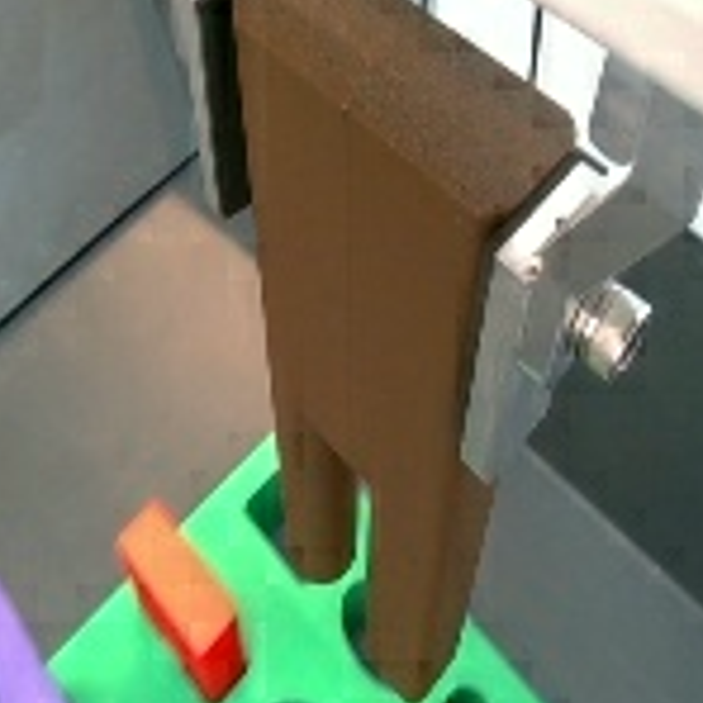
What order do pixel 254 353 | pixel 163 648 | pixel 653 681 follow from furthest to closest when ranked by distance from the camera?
pixel 254 353, pixel 653 681, pixel 163 648

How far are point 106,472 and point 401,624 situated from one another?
1.103ft

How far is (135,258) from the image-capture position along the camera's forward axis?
57.1cm

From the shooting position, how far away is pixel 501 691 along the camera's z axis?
1.229ft

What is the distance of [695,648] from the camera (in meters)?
0.442

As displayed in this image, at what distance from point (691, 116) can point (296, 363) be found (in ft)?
0.335

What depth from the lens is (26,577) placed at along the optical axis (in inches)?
17.49

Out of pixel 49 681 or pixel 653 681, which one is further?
pixel 653 681

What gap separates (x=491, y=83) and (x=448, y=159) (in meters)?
0.015

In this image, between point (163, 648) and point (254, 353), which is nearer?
point (163, 648)

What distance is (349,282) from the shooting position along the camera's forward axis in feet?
0.460

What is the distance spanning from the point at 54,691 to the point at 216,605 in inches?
3.36

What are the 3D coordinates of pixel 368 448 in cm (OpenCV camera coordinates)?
(0.4, 1.6, 16.4)

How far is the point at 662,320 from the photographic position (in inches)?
15.92

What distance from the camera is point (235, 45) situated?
0.485ft

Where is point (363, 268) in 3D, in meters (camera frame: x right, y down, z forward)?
(0.002, -0.011, 0.135)

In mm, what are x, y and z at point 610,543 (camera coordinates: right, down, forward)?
(166, 93, 473)

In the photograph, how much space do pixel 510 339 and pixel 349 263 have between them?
36 millimetres

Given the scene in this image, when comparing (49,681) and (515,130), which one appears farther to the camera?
(49,681)

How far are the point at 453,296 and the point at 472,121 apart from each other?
20mm

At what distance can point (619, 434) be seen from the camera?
450mm

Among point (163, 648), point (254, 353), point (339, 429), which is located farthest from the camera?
point (254, 353)

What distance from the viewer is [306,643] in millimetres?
382
